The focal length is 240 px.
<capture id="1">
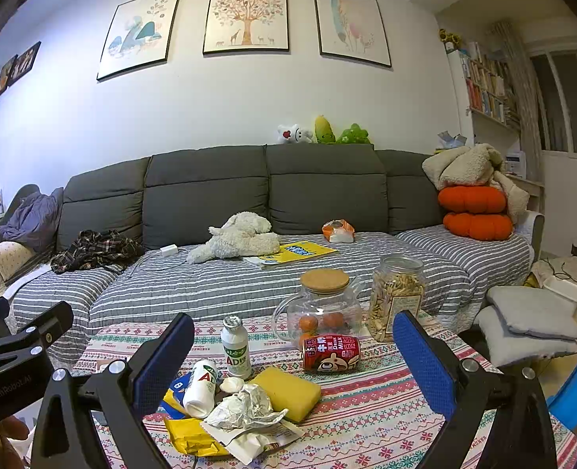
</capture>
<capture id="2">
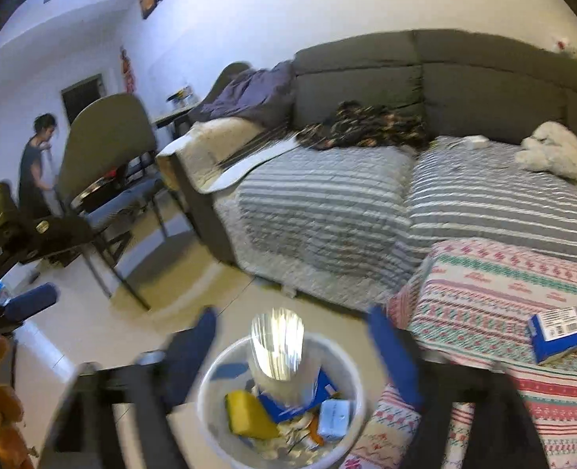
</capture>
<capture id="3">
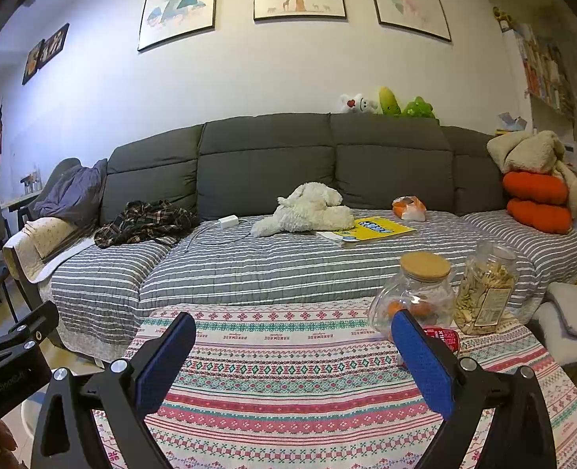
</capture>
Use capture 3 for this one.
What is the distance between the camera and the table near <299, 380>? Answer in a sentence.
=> The camera is 0.288 meters from the table near <299, 380>.
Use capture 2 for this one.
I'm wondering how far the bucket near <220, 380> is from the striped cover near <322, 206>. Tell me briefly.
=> Straight line: 0.360 meters.
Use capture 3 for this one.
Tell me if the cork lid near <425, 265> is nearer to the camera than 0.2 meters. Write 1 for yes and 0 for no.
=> 0
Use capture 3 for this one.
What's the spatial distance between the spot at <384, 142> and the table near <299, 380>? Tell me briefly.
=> Around 0.967 meters, point to point.
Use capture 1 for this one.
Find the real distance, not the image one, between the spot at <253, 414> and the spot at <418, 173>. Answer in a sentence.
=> They're about 1.318 meters apart.
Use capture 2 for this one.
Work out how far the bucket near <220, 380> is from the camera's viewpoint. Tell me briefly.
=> About 0.257 meters.
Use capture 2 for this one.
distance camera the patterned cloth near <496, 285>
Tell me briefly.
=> 0.225 meters.
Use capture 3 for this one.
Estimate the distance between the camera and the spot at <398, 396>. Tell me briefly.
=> About 0.237 meters from the camera.
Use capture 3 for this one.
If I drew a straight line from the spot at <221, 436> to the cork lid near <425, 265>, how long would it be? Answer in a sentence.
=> It comes to 0.361 meters.
